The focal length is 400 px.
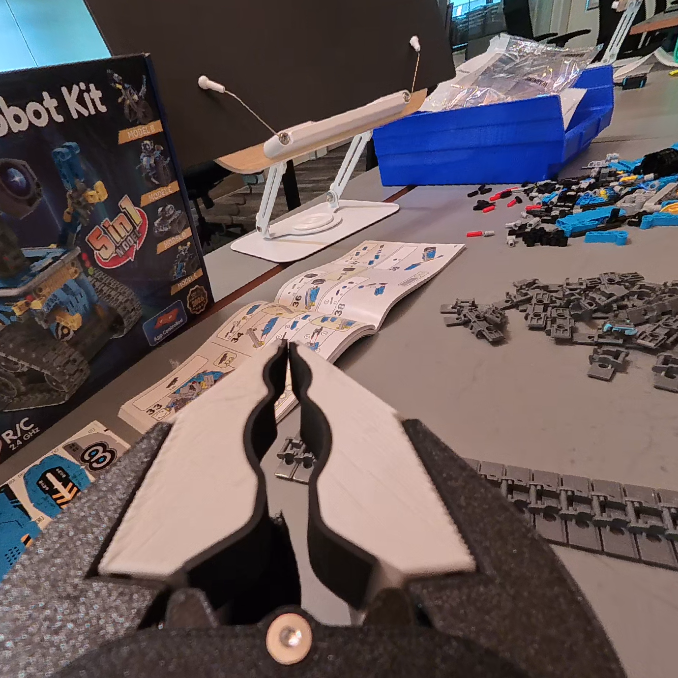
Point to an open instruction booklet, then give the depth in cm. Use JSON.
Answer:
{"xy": [339, 298], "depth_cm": 38.0}

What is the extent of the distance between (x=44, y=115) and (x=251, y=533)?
0.32 m

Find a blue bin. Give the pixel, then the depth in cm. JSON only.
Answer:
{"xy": [487, 140], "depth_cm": 61.3}

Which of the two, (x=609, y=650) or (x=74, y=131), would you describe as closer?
(x=609, y=650)

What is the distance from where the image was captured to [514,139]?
593mm

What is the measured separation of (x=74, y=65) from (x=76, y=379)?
0.741ft

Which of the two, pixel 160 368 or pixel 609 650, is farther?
pixel 160 368

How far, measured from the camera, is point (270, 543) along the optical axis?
188mm

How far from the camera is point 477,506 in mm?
75

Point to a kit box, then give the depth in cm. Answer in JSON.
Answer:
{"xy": [2, 267], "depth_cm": 25.0}

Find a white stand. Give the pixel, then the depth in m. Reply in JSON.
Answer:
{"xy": [308, 221], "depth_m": 0.611}

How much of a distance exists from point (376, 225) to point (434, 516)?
541mm

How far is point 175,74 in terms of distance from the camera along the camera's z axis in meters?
0.39

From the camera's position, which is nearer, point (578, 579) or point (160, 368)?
point (578, 579)

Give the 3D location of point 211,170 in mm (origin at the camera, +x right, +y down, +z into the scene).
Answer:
(-789, -999, 2456)

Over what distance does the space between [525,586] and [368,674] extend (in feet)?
0.10

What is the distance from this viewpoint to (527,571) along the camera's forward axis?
6.4 cm

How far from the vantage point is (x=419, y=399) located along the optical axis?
0.874 ft

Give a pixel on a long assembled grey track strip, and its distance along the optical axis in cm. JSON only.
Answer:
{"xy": [640, 515], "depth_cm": 18.3}

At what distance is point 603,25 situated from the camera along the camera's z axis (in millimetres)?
3411

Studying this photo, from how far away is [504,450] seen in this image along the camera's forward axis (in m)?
0.22

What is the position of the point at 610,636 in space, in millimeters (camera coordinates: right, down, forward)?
(98, 110, 145)
